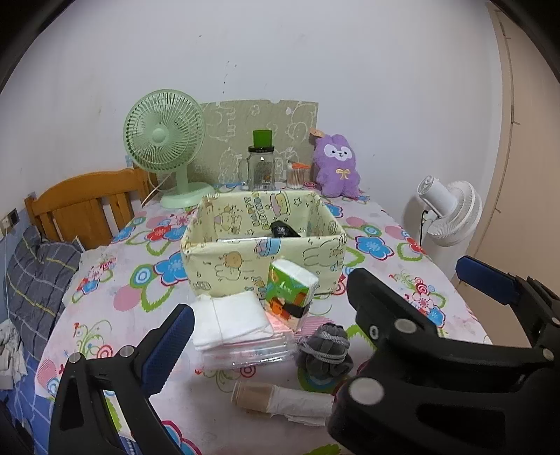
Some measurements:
**Question:** Is pixel <216, 65> out past 80 cm from the camera?
**Answer:** No.

**Question:** Which one is less deep in the scene, pixel <309, 216> or pixel <148, 214>?
**Answer:** The closer one is pixel <309, 216>.

**Question:** How much deeper does pixel <142, 113> sit in the image than pixel <291, 283>?
**Answer:** by 13.3 cm

**Question:** What's the camera depth reading for pixel <286, 76>?
**Answer:** I'd say 52.7 cm.

**Question:** At what distance from the camera does pixel <251, 170> appear?
**Answer:** That's 55.7 cm.

